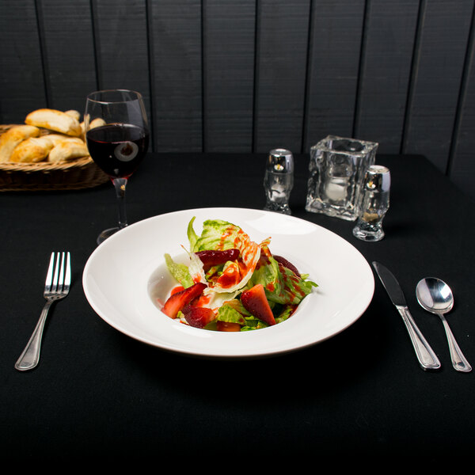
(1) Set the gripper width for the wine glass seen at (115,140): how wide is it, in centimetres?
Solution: 7.0 centimetres
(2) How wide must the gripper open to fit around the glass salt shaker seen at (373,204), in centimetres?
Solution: 3.5 centimetres
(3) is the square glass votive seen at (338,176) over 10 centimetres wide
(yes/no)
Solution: no
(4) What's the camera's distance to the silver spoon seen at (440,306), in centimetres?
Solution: 77.9 centimetres
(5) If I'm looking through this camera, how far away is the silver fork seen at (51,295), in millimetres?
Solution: 798 millimetres
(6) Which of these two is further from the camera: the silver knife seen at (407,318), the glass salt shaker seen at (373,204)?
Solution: the glass salt shaker
